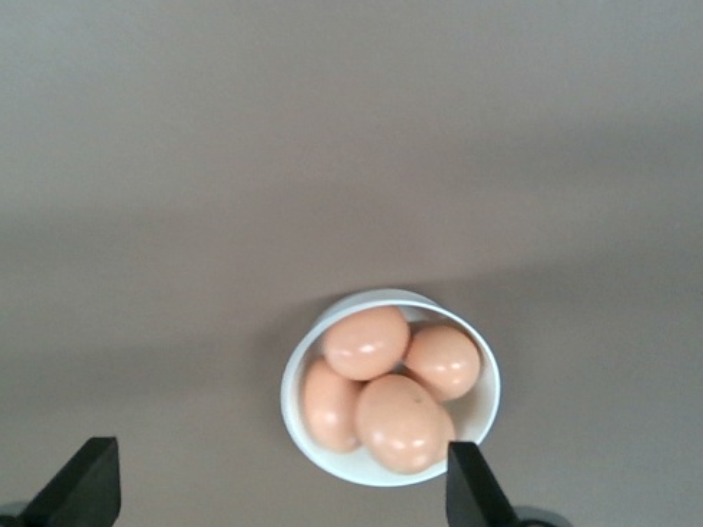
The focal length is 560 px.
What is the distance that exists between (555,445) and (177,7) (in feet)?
1.180

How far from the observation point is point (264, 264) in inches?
13.04

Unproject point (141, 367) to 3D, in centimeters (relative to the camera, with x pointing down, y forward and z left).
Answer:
(6.6, 35.0, 13.3)

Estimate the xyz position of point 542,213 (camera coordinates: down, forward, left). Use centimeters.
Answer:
(-2.9, 33.1, -11.2)

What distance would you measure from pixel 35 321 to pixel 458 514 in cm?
29.8

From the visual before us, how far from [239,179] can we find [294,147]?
0.036 meters

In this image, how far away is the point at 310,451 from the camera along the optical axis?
325mm

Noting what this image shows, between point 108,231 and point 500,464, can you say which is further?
point 500,464

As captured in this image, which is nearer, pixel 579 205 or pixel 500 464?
pixel 579 205

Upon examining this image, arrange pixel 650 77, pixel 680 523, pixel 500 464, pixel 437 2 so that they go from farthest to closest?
1. pixel 680 523
2. pixel 500 464
3. pixel 650 77
4. pixel 437 2

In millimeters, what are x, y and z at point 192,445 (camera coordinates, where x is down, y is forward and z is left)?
(122, 372, 107)

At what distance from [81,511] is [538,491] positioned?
0.352 m

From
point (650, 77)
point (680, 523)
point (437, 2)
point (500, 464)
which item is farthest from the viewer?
point (680, 523)

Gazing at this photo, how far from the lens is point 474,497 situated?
122mm

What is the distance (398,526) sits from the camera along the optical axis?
40.4 cm

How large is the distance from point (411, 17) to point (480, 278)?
0.155 m

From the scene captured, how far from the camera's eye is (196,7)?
0.920ft

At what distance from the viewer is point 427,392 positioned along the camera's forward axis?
0.305 m

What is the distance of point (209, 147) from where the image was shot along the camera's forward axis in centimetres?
30.5

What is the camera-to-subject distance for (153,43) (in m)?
0.285

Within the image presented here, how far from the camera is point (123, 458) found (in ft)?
1.219

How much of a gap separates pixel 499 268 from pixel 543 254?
0.091 feet

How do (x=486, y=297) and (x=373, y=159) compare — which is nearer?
(x=373, y=159)
